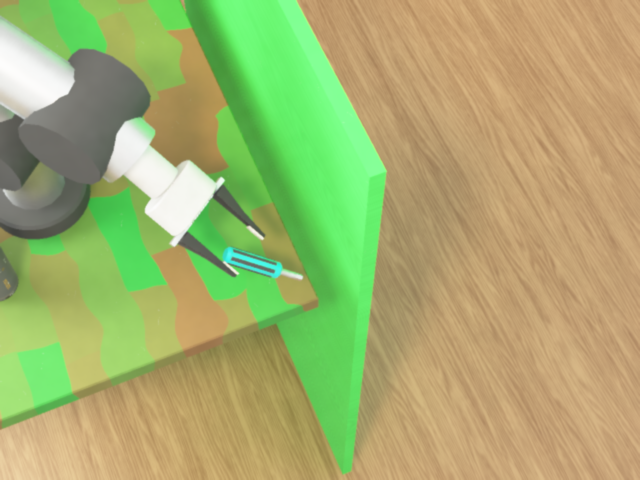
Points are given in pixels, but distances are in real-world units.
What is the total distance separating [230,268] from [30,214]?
30.9cm

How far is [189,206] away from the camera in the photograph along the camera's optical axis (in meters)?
1.240

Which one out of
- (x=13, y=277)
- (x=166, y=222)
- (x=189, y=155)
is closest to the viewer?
(x=166, y=222)

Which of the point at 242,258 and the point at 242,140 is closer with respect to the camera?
the point at 242,258

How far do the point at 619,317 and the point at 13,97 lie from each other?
1.631 metres

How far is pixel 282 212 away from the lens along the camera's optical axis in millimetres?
1752

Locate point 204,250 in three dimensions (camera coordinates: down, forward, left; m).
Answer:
(0.013, 1.262, 0.139)

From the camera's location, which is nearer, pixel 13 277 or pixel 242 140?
pixel 13 277

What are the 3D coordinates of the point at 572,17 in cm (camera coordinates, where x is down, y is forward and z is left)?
(-59.2, 278.3, -67.2)

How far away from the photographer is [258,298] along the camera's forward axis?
138.2 cm

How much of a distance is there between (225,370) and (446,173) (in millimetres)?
728

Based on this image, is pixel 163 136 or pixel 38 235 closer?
pixel 38 235

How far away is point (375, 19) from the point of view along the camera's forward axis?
2777 mm

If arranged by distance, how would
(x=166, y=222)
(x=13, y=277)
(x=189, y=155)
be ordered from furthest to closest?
(x=189, y=155), (x=13, y=277), (x=166, y=222)

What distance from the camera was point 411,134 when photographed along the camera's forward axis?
260.8cm

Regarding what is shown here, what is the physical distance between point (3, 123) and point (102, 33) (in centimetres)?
38.3

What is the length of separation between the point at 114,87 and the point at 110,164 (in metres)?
0.088

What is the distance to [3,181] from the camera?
129.7 cm

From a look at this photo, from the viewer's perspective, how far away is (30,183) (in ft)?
4.421

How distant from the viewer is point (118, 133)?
118.4 centimetres

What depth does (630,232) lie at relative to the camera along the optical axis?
248.3cm

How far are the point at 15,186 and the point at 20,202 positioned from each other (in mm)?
98

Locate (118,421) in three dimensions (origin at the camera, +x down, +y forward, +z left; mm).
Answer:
(393, 2262, 436)
